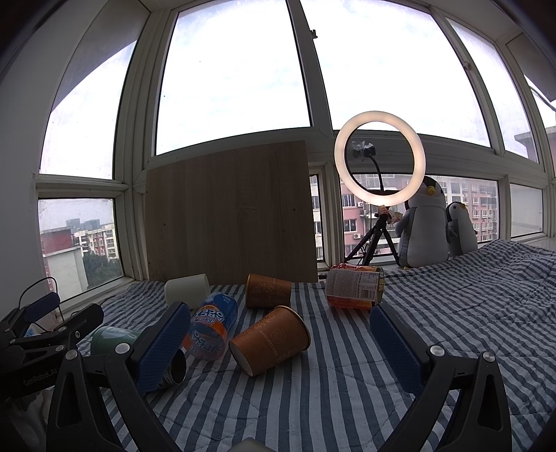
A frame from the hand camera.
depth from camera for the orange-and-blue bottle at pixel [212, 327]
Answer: 25cm
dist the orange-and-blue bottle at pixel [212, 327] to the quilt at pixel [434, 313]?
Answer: 36cm
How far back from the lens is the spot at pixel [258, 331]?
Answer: 24cm
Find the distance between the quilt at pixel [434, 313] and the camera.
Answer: 29cm
